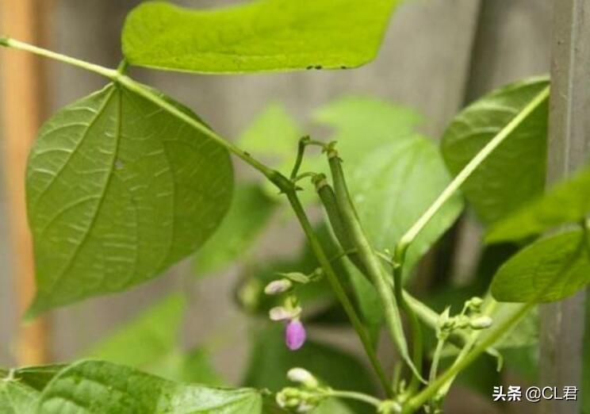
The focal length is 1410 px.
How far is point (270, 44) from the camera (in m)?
0.542
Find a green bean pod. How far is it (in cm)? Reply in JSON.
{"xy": [369, 261], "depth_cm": 58.4}
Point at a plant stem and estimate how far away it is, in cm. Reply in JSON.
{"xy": [336, 287], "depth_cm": 58.5}
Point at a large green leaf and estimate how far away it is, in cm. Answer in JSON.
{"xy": [119, 195], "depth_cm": 65.7}
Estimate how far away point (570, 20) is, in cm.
60.5
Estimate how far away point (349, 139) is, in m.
0.882
